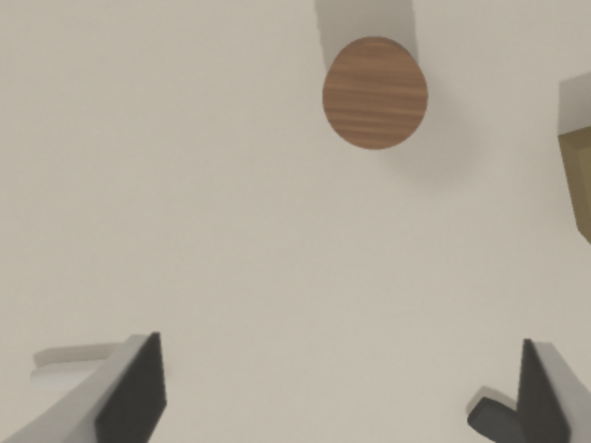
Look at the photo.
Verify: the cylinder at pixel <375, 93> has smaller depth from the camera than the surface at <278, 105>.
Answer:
yes
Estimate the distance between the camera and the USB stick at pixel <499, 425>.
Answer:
From where the picture was taken, the USB stick at pixel <499, 425> is about 27 cm away.
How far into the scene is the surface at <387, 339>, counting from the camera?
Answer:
The distance from the camera to the surface at <387, 339> comes out to 27 cm.
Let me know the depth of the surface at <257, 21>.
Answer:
Relative to the camera, the surface at <257, 21> sits at a depth of 23 cm.
